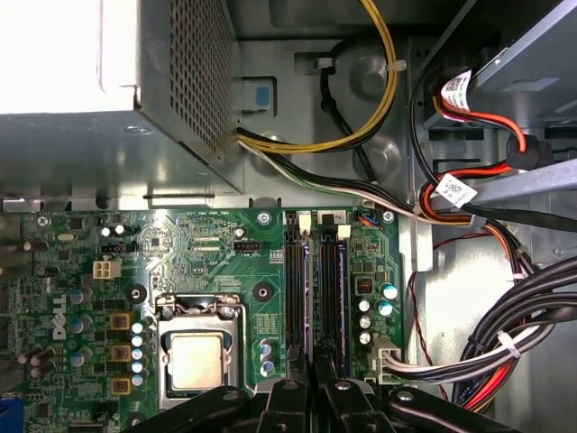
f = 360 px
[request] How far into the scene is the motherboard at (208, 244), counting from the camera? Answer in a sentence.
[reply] The motherboard at (208, 244) has a depth from the camera of 8.3 in.
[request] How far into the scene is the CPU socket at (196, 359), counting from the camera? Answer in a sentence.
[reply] The CPU socket at (196, 359) has a depth from the camera of 8.0 in.
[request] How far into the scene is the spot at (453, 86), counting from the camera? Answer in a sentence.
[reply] The spot at (453, 86) has a depth from the camera of 6.1 in.
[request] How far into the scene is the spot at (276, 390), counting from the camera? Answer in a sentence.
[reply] The spot at (276, 390) has a depth from the camera of 4.1 in.
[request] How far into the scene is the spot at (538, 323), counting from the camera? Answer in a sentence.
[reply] The spot at (538, 323) has a depth from the camera of 5.9 in.
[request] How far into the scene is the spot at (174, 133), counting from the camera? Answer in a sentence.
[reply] The spot at (174, 133) has a depth from the camera of 3.7 in.
